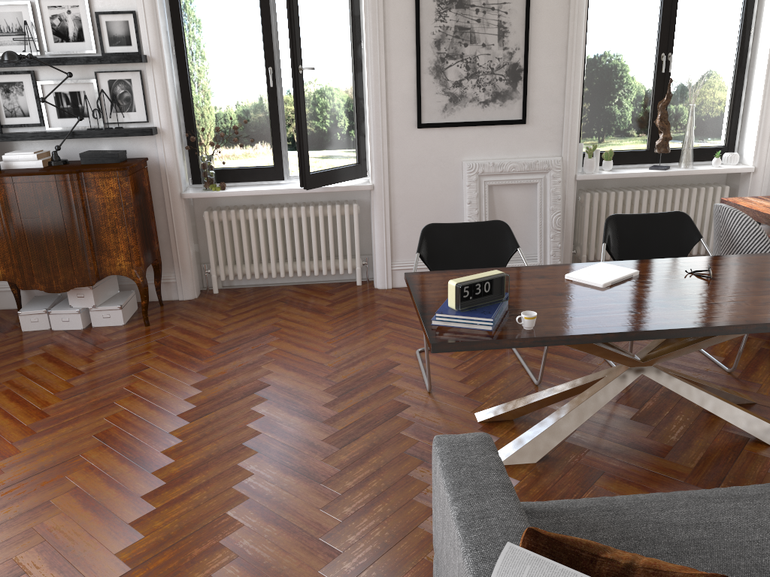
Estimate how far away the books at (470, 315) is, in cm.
293.6
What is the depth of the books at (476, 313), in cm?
293.0
